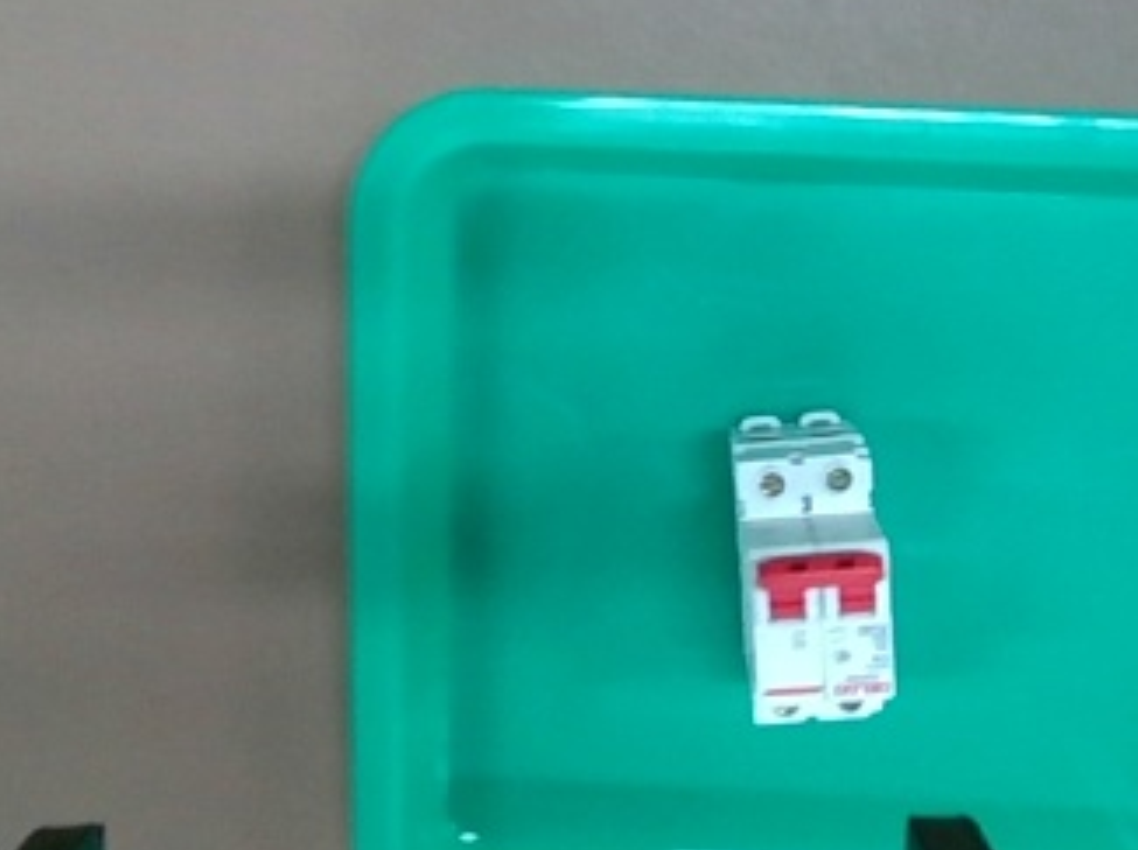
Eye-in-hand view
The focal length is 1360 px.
the breaker grip opening (mm): 36
the breaker span (mm): 87
lens-to-breaker distance (mm): 343
